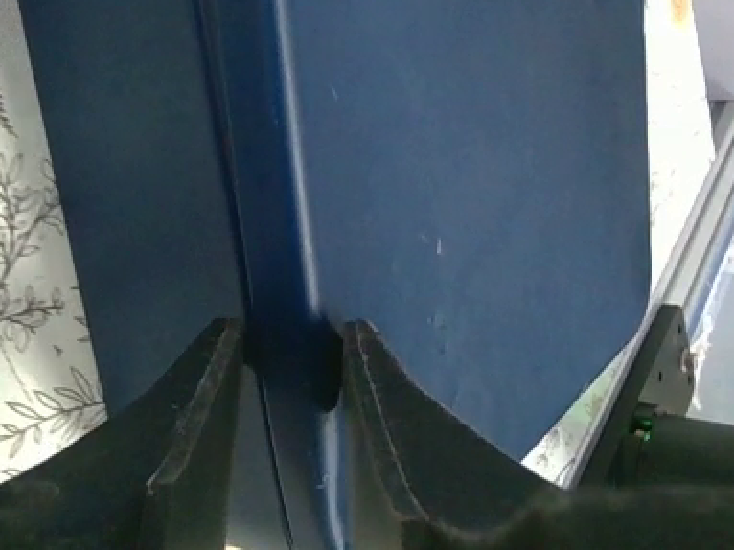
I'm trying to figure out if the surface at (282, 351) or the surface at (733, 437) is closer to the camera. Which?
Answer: surface at (282, 351)
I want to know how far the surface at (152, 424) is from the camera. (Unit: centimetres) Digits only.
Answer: 9.3
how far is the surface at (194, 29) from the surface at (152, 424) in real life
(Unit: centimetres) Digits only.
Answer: 7.1
